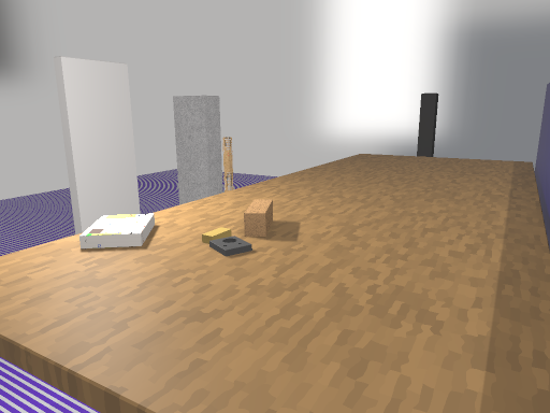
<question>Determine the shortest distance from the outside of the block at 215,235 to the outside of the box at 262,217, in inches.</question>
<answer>1.0 inches</answer>
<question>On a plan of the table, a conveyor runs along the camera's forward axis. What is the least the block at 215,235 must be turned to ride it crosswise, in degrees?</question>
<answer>57°</answer>
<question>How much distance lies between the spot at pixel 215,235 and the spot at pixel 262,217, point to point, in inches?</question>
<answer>3.7 inches</answer>
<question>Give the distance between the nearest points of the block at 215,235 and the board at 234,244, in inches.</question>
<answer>0.3 inches</answer>
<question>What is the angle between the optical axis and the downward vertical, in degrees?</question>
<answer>77°</answer>
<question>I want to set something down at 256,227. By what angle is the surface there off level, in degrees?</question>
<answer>90°</answer>
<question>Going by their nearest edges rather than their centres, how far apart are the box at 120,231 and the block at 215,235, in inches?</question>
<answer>4.1 inches</answer>
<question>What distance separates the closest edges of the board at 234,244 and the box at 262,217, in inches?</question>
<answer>1.3 inches</answer>
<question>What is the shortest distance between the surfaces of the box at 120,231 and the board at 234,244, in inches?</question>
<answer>4.7 inches</answer>
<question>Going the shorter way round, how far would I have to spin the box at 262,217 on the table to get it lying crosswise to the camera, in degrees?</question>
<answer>84°</answer>
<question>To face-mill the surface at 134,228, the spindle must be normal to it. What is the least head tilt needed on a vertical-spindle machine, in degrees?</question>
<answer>1°</answer>
